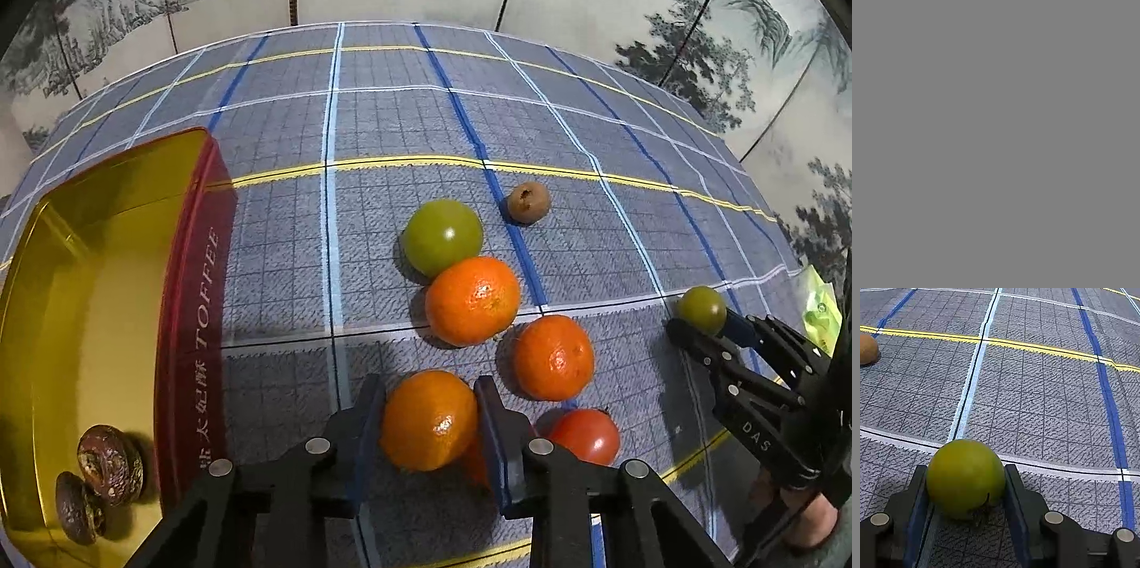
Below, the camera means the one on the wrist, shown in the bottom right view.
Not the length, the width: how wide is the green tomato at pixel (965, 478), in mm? 34 millimetres
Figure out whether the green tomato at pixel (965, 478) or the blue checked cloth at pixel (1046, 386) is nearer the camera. The green tomato
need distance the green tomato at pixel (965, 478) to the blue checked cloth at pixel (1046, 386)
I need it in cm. 10.7 centimetres
